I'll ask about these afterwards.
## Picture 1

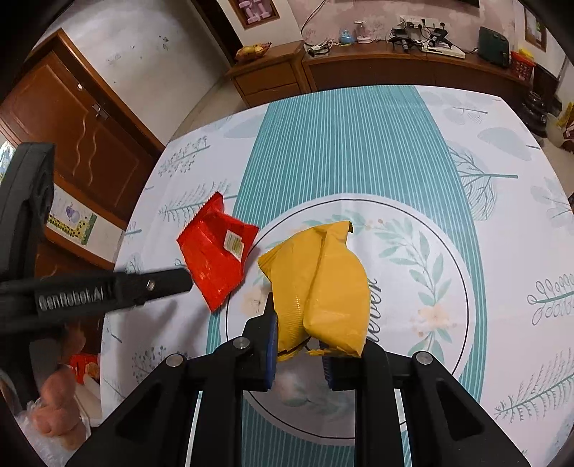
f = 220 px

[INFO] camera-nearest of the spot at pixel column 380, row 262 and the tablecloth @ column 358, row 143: spot at pixel column 380, row 262
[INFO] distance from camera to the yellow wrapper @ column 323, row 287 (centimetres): 8.4
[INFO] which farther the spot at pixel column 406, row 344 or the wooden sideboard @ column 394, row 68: wooden sideboard @ column 394, row 68
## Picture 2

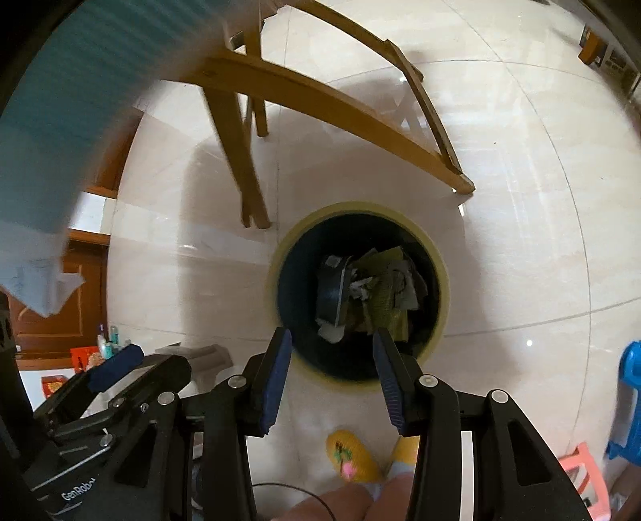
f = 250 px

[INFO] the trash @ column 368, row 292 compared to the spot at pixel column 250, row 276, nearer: trash @ column 368, row 292
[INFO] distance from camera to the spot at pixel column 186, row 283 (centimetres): 70.8
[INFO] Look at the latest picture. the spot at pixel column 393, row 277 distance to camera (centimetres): 38.1
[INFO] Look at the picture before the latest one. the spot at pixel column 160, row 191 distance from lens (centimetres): 30.4
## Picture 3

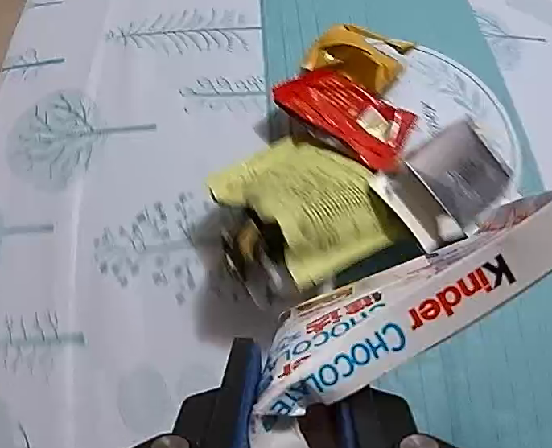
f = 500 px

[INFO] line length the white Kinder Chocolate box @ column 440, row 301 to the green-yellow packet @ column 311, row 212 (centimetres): 19.1
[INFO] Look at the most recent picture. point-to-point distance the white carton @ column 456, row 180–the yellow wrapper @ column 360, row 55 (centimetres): 13.1
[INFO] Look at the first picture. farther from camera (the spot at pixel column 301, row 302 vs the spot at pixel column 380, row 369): spot at pixel column 301, row 302
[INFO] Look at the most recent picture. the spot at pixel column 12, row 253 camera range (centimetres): 32.7
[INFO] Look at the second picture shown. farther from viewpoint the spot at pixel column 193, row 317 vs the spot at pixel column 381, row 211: spot at pixel column 193, row 317
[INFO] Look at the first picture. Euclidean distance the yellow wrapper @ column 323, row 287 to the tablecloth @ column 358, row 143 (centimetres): 18.3
